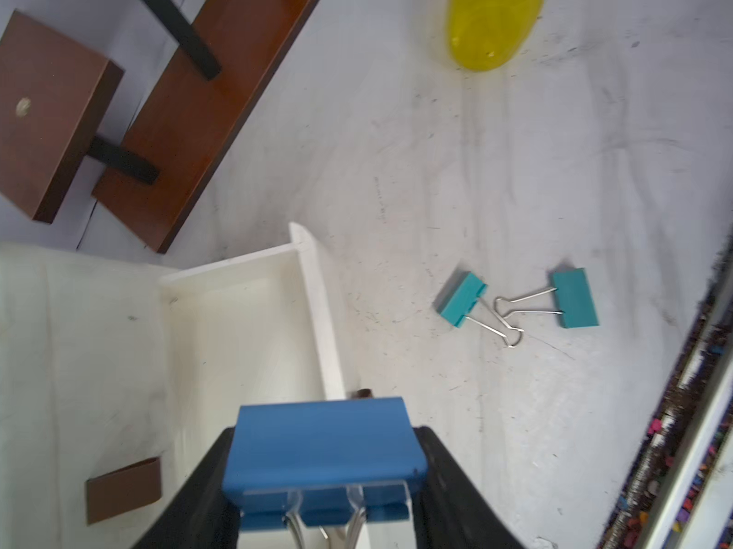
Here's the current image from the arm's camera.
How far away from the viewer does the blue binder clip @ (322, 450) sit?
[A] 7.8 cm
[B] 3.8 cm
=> A
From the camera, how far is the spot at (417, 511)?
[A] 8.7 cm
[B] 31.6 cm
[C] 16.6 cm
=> A
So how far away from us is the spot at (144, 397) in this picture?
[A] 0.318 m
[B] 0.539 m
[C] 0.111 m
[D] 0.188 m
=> D
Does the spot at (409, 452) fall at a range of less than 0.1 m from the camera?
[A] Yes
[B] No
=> A
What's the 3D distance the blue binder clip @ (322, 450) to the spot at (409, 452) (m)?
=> 0.022 m
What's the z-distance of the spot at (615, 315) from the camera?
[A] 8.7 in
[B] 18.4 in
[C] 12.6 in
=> C
